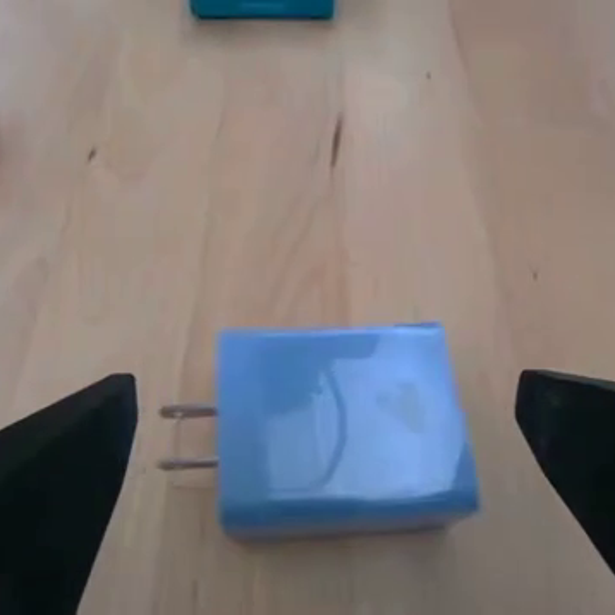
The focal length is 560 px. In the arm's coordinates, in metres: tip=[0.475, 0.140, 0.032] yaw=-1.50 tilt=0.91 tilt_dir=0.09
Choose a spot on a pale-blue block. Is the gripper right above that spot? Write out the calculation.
Pale-blue block: pixel (346, 425)
Where the gripper would land: (331, 427)
Error right in the picture ≈ 0.004 m
Error up in the picture ≈ 0.001 m
Picture right, in the arm's axes = (cos(yaw), sin(yaw)) = (cos(-1.50), sin(-1.50)) = (0.071, -0.997)
Picture up, in the arm's axes = (-sin(yaw), cos(yaw)) = (0.997, 0.071)
Move = error right · picture right + error up · picture up = 0.004 · (0.071, -0.997) + 0.001 · (0.997, 0.071) = (0.001, -0.004) m
New position = tip + move = (0.475, 0.140) + (0.001, -0.004) = (0.476, 0.136) m
Length of the move = √(0.001² + (-0.004)²) = 0.004 m
Lined up (within 0.02 m)? 0.004 < 0.02, so yes
